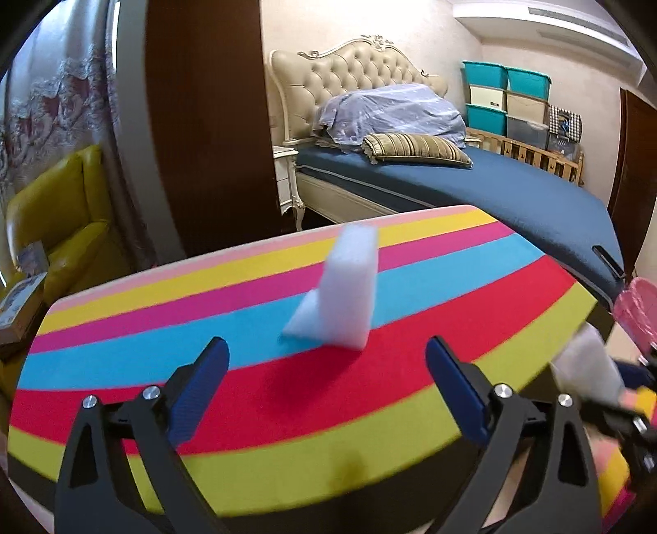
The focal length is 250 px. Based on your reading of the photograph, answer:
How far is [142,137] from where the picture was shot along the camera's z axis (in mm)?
887

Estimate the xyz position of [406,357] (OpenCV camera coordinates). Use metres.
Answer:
(0.059, 0.067, 0.179)

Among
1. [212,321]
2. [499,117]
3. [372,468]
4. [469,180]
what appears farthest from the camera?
[499,117]

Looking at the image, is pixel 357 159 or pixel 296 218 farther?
pixel 296 218

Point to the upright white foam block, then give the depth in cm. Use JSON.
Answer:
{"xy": [349, 287], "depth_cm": 14.7}

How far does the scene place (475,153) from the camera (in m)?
1.548

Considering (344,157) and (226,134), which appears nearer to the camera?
(226,134)

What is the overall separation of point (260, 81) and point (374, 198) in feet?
2.764

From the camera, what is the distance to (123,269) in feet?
3.364

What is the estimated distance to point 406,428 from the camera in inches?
5.27

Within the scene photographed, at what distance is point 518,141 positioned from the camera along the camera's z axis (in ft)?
6.806

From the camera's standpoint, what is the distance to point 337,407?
0.496 ft

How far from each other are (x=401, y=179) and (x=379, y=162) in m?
0.206

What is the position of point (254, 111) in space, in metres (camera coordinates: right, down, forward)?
(-0.166, -0.355, 0.468)

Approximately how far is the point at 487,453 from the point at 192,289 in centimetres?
28.9

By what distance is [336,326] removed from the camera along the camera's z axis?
17.1 centimetres

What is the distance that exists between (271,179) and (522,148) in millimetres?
3091

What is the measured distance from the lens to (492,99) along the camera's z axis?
2.095 metres
